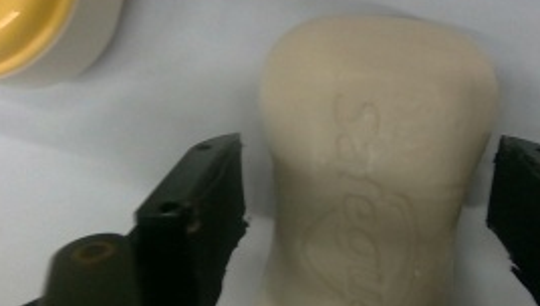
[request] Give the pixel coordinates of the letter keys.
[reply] I can't tell, because I don't see any letter keys.
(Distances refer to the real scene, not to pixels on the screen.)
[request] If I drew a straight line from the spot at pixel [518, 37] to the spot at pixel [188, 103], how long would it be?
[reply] It's about 8.9 centimeters.
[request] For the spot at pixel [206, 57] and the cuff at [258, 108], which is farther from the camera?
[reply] I can't find the cuff in this picture.
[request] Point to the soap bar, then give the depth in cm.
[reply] [377, 198], 7.0 centimeters
